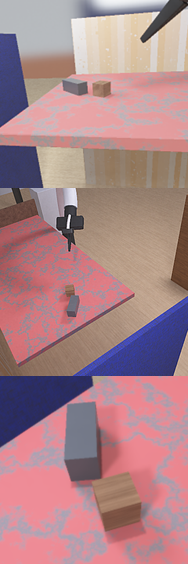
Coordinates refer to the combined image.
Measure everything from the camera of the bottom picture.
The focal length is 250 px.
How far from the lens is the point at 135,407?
0.43 meters

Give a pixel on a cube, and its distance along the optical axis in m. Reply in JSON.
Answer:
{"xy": [117, 501], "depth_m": 0.264}

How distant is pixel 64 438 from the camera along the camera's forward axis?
400 mm

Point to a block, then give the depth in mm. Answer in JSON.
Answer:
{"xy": [81, 441], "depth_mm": 329}

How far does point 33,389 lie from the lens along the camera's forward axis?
761mm

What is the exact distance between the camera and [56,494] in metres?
0.33
